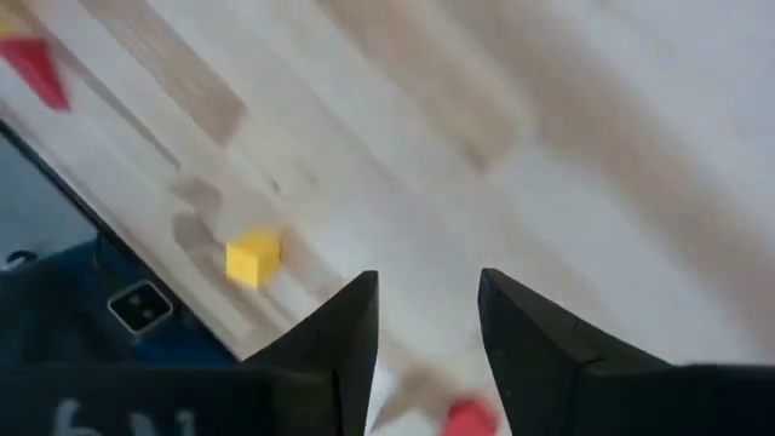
Which way, left or right, should the red block at (22, 50) be dragged across the image to reach the small yellow block at (254, 248)?
A: right
B: left
A: right

To bring the small yellow block at (254, 248) over to the red block at (22, 50), does the robot need to move it down or up in the image?
A: down
B: up
B: up

would the gripper's fingertips end up beyond the red block at (22, 50) after going 10 cm forward?
A: No
B: Yes
A: No

